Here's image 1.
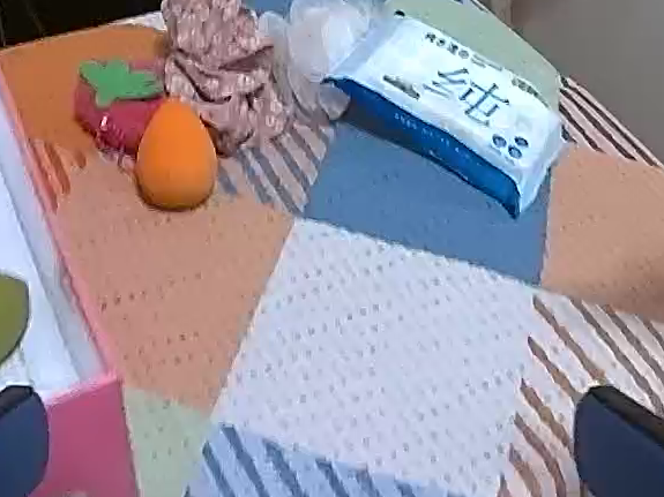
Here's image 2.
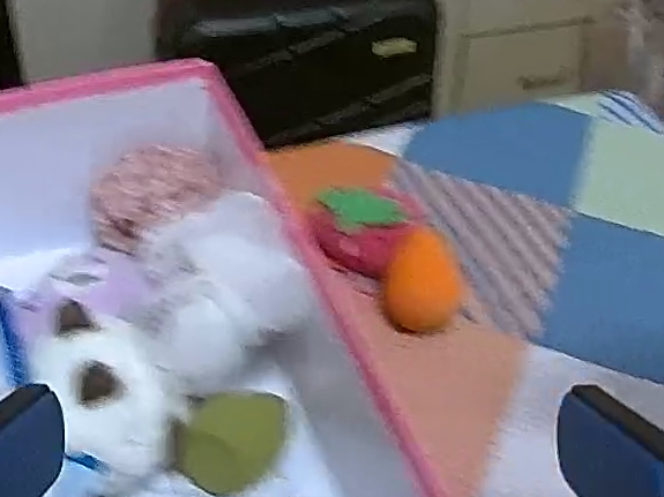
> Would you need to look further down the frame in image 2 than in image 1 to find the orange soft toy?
yes
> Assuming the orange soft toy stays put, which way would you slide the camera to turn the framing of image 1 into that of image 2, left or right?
left
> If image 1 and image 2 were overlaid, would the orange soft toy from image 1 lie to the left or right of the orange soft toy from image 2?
left
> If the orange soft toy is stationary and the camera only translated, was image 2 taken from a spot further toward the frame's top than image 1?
yes
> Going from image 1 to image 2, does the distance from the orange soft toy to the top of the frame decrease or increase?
increase
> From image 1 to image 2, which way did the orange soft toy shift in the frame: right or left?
right
